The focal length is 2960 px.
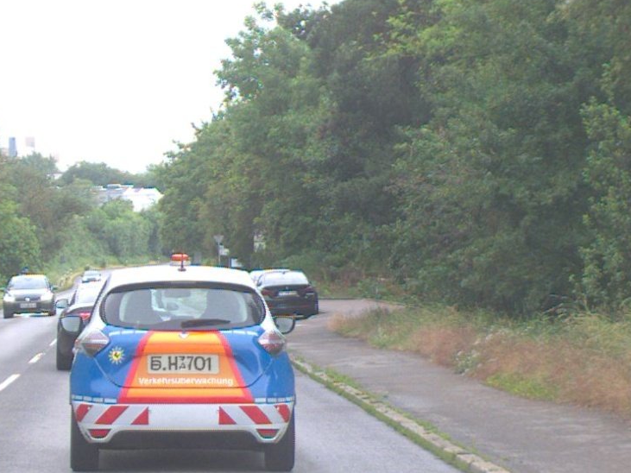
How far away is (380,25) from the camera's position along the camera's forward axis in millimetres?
59455

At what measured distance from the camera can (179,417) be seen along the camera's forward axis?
21.1m

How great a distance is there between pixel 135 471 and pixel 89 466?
1.24 meters

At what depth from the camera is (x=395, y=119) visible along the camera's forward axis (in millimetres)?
64779

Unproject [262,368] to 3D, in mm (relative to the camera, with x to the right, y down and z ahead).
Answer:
(-375, 946, 21183)

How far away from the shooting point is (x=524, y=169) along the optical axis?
45.1m

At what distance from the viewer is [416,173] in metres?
59.0

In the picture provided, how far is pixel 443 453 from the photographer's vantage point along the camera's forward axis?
24425 millimetres

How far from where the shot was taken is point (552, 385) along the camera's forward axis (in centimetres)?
3274

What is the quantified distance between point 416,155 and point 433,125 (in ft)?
6.15

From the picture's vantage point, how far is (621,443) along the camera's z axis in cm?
2376

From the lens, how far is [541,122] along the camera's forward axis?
45.3 meters

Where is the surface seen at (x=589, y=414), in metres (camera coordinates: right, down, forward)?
(2.57, 1.67, 27.88)

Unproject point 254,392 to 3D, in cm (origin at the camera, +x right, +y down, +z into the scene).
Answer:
(-44, 111, 2113)
